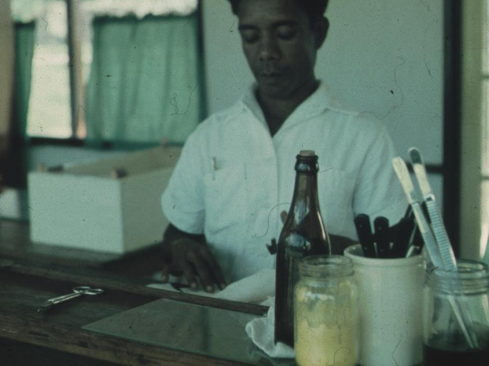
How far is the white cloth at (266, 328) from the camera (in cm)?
114.2
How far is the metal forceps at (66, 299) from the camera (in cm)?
141.1
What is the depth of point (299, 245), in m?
1.146
